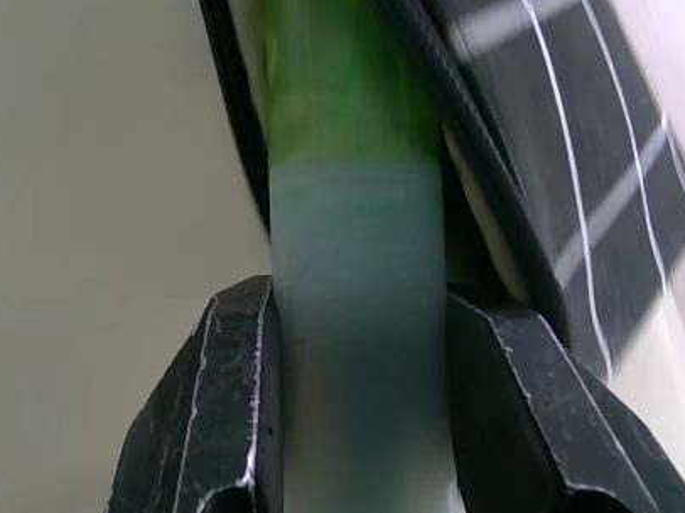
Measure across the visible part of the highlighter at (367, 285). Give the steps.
Real size ≈ 2.2 cm
Edge pixels: (276, 289), (446, 282)
Size in the image = sqrt((446 - 276)^2 + (289 - 282)^2) = 170 px
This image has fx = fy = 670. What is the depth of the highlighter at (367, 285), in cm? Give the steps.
Distance = focal length * real size / size in the image = 670 * 2.2 / 170 = 8.7 cm
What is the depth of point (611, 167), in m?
0.13
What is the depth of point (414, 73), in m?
0.09
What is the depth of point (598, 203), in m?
0.12
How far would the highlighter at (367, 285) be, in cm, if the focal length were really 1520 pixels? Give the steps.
Distance = focal length * real size / size in the image = 1520 * 2.2 / 170 = 19.7 cm
